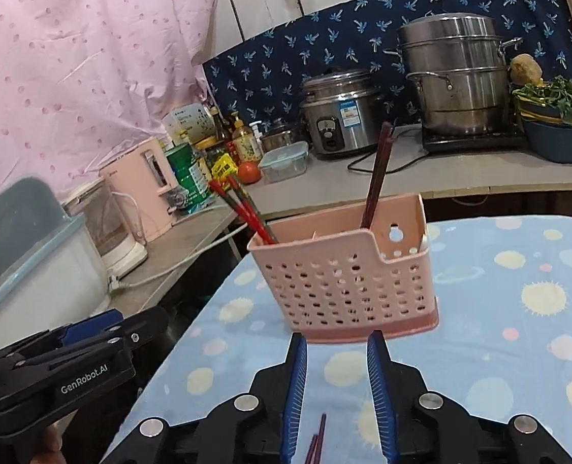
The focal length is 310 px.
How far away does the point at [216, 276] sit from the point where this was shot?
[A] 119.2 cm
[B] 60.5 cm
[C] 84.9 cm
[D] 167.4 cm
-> [C] 84.9 cm
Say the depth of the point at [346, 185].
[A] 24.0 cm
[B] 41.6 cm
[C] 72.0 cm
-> [C] 72.0 cm
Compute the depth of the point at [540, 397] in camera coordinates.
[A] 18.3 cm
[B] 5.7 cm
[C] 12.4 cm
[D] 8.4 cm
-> [A] 18.3 cm
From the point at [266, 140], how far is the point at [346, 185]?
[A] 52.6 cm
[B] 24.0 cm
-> [A] 52.6 cm
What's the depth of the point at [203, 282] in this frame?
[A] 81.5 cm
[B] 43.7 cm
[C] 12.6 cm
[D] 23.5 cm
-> [A] 81.5 cm
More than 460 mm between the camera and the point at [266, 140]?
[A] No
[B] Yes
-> [B] Yes
